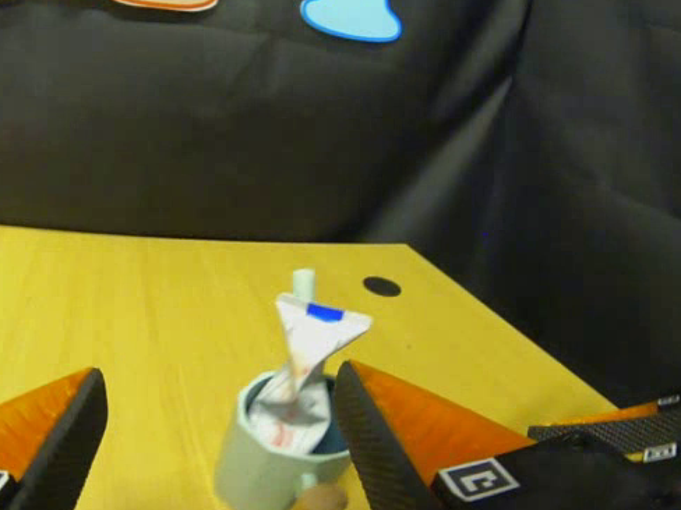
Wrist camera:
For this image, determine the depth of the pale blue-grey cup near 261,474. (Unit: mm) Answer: 221
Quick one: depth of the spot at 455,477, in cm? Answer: 8.4
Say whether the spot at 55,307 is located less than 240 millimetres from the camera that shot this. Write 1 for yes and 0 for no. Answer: 0
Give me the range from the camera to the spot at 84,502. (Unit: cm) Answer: 21.5
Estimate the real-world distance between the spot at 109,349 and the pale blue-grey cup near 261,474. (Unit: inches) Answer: 8.8
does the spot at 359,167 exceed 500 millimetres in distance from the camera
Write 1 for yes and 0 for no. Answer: 1
